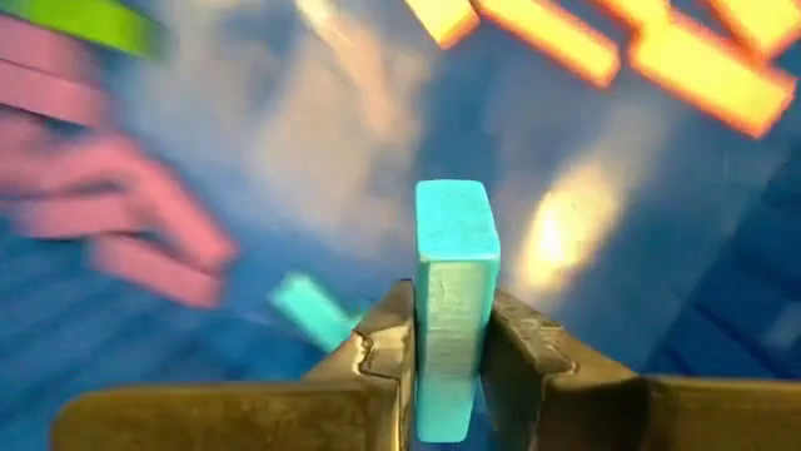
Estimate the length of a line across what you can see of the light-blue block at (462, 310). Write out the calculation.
Real span ≈ 1.5 cm
Edges: (415, 310), (490, 311)
Span in pixels = sqrt((490 - 415)^2 + (311 - 310)^2) = 75 px
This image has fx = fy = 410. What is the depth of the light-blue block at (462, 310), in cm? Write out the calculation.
Distance from the camera = focal length * real span / span in pixels = 410 * 1.5 / 75 = 8.2 cm
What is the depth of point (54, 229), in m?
0.263
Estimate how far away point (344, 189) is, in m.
0.250
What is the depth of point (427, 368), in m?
0.087
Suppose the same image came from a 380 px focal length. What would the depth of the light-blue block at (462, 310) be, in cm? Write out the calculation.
Distance from the camera = focal length * real span / span in pixels = 380 * 1.5 / 75 = 7.6 cm
